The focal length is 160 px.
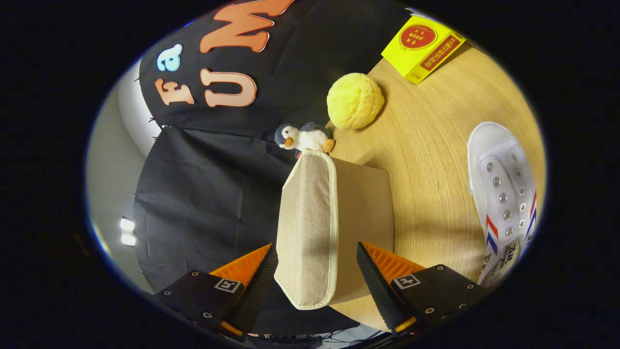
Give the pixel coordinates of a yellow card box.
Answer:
[423,46]

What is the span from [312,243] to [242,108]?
0.87 metres

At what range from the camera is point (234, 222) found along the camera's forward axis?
2.776ft

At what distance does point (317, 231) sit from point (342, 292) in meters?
0.11

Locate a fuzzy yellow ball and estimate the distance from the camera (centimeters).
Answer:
[354,100], 29.8 centimeters

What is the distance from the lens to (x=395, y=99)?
11.32 inches

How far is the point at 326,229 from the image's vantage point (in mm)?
180

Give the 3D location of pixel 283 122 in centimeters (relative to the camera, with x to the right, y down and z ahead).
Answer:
(-18.8, -39.5, 87.6)

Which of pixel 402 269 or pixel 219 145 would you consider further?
pixel 219 145

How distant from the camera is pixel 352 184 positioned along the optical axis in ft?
0.75

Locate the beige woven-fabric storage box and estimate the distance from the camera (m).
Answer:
(334,228), 0.182 m

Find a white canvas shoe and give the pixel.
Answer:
(506, 194)

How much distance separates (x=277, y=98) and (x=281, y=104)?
55 millimetres

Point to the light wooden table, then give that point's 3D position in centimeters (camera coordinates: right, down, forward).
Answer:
(426, 146), at (18.6, -6.7, 21.5)

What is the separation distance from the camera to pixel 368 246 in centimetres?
13.0

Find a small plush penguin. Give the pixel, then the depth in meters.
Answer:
(304, 137), 0.546 meters

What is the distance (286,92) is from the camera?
2.063 feet

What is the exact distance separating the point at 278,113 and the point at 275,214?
68.3 cm

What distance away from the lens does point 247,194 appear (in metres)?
0.93

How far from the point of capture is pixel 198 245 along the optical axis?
2.342ft

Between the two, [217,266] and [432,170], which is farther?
[217,266]

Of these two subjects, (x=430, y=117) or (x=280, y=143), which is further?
(x=280, y=143)

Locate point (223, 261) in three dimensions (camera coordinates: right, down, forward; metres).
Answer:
(-0.561, 0.565, 0.732)
